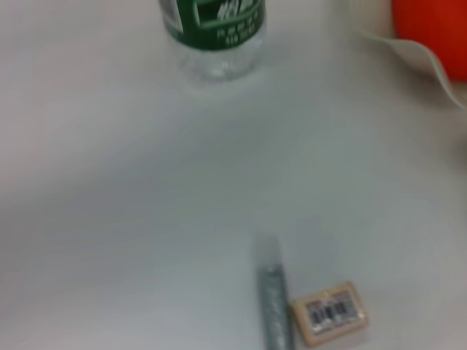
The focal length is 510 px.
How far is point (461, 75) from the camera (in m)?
0.289
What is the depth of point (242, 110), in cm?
30.7
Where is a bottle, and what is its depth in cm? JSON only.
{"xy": [217, 34], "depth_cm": 27.8}
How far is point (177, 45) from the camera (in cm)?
29.8
